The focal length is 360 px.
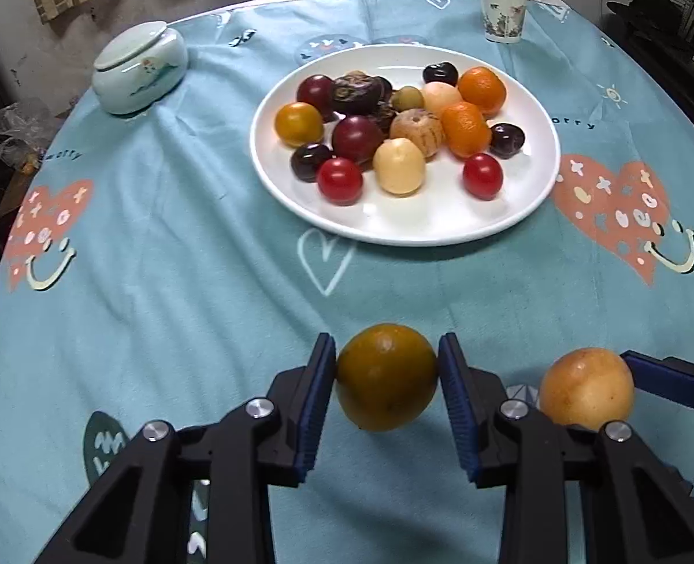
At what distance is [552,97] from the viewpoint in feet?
1.006

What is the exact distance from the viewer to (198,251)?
253mm

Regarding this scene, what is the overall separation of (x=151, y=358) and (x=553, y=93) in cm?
46.2

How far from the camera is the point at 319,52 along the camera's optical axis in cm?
37.2

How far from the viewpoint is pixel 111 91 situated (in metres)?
0.312

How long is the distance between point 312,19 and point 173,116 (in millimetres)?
258

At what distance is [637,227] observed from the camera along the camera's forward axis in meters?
0.231

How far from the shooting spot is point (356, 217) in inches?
9.64

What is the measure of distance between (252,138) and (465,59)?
0.230 metres

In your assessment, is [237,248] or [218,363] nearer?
[218,363]

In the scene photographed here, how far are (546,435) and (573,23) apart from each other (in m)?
0.663

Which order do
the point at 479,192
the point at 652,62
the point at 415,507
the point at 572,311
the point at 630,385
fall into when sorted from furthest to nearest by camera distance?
the point at 652,62 → the point at 479,192 → the point at 572,311 → the point at 415,507 → the point at 630,385

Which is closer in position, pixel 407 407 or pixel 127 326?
pixel 407 407

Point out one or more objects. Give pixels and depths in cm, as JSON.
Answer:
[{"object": "paper cup", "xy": [503, 12], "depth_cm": 32.7}, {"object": "teal patterned tablecloth", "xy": [212, 289], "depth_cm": 23.8}, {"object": "white lidded ceramic jar", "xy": [140, 64], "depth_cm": 30.3}, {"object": "white plate", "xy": [432, 226], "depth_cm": 23.9}, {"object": "dark greenish-orange fruit", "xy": [387, 385], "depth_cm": 11.5}]

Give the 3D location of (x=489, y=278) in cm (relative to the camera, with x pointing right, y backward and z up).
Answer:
(9.5, -22.4, 0.2)

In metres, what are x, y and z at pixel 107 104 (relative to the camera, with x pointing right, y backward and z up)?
(-0.310, -0.330, 0.210)

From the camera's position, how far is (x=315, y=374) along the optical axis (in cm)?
10.1

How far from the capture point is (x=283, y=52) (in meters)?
0.373
